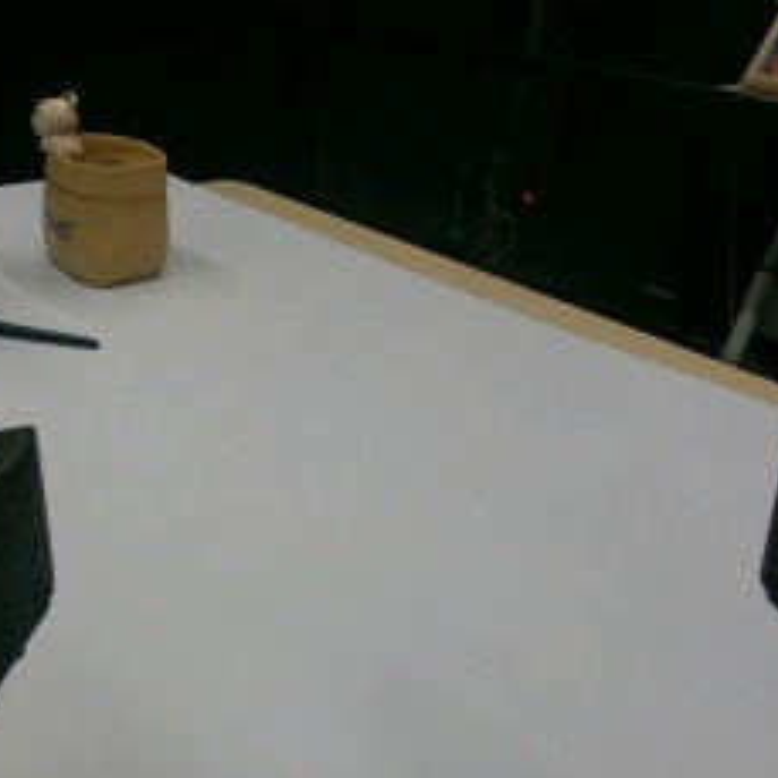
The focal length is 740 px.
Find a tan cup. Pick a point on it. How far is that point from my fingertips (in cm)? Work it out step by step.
Where the fingertips would meet: pixel (400, 449), depth ≈ 11.2 cm
Tan cup: pixel (107, 191), depth ≈ 43.1 cm
Forward = object depth − fingertip depth = 43.1 − 11.2 = 31.9 cm
Right of the fingertips ≈ -14.6 cm
Down from the fingertips ≈ -13.2 cm
Distance = √(forward² + right² + down²) = √(31.9² + (-14.6)² + (-13.2)²) = 37.5 cm
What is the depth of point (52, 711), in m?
0.209
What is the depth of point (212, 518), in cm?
28.8
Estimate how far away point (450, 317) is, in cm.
48.3
